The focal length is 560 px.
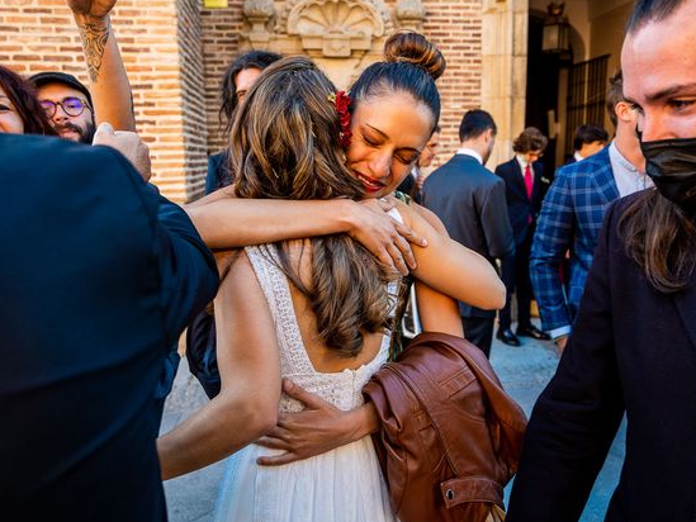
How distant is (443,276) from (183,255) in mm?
758

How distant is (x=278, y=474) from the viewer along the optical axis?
1.43 meters

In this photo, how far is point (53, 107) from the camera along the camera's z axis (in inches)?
111

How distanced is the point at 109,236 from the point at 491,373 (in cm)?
106

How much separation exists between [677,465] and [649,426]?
90mm

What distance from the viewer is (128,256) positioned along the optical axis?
760 mm

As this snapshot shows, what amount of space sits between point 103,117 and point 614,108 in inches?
98.7

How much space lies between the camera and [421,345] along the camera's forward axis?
4.91ft

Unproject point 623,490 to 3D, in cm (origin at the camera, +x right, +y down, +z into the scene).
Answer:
(65, 55, 130)

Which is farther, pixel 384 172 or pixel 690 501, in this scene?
pixel 384 172

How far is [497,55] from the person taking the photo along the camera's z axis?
7.68 m

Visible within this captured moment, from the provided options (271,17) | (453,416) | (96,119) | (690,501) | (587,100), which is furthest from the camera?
(587,100)

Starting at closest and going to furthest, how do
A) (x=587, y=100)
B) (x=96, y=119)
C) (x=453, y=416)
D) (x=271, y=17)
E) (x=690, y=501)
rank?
(x=690, y=501) < (x=453, y=416) < (x=96, y=119) < (x=271, y=17) < (x=587, y=100)

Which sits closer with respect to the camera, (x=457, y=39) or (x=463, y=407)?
(x=463, y=407)

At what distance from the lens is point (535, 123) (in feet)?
42.1

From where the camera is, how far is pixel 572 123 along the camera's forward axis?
37.3ft

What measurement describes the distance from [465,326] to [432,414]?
293 cm

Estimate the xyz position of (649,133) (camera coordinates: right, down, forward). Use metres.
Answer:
(0.62, -0.26, 1.12)

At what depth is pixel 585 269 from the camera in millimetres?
2892

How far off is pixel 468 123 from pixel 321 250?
365 centimetres

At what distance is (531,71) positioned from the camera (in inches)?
490

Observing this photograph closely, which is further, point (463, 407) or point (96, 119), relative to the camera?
point (96, 119)

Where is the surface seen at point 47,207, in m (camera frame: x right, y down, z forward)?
(-0.37, -0.07, 0.71)
